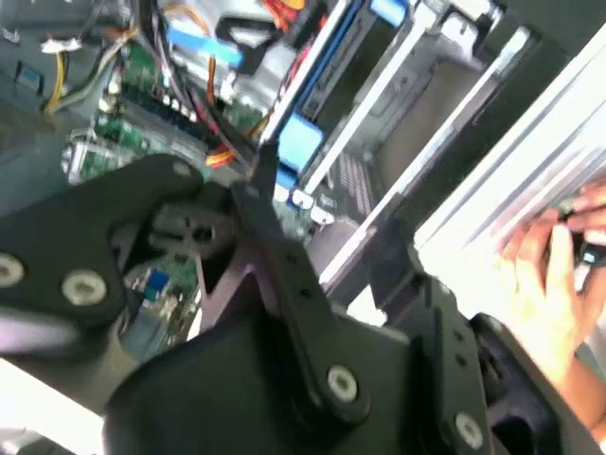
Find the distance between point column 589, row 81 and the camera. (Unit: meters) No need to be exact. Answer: 0.33 m
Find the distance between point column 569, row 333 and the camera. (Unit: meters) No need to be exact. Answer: 0.39 m
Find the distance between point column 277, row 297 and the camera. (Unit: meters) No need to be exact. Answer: 0.08 m
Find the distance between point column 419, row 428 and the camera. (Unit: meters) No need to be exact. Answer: 0.07 m
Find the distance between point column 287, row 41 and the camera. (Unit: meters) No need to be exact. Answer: 0.16 m
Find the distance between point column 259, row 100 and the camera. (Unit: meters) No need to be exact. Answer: 0.35 m
